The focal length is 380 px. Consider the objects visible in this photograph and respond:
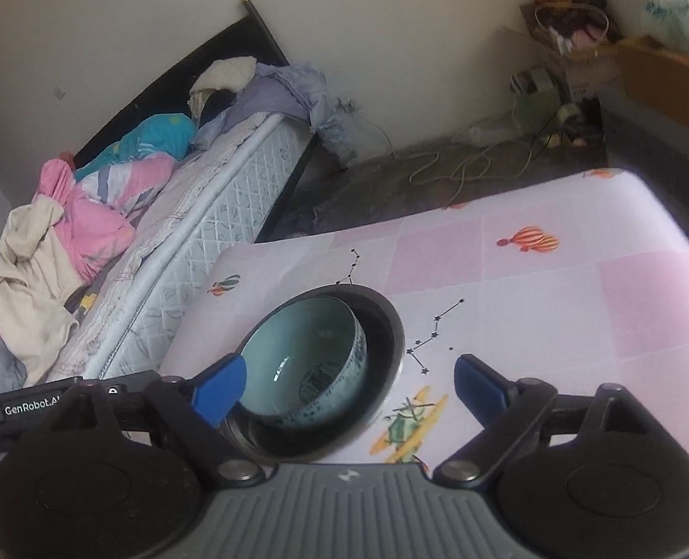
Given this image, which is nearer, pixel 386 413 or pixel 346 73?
pixel 386 413

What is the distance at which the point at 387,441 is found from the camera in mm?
262

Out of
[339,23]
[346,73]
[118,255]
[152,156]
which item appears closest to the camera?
[118,255]

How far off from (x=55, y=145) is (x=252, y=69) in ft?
5.87

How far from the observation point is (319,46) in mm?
1430

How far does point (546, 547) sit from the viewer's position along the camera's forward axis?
0.119 ft

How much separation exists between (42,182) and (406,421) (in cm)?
111.6

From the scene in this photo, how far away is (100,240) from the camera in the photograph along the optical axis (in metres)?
0.85

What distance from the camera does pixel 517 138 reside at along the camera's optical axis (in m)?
1.31

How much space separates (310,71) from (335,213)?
593 millimetres

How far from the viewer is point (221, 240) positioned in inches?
38.54

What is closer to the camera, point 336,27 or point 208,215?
point 208,215

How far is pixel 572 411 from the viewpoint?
0.08m

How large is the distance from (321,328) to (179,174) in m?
1.14

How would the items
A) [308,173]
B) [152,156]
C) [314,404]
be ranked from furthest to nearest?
[308,173] > [152,156] > [314,404]

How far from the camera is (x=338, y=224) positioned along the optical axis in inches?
57.76

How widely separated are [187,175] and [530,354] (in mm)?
1173

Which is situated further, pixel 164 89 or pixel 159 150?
pixel 164 89

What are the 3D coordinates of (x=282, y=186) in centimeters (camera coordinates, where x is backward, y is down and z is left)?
(-128.6, -32.5, 21.8)

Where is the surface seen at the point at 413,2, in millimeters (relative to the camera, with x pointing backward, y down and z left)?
(-1215, -1118, -278)

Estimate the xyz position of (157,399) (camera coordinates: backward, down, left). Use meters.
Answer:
(-0.078, 0.028, 0.044)

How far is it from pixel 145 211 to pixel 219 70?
0.80 m

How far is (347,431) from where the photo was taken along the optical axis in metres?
0.23
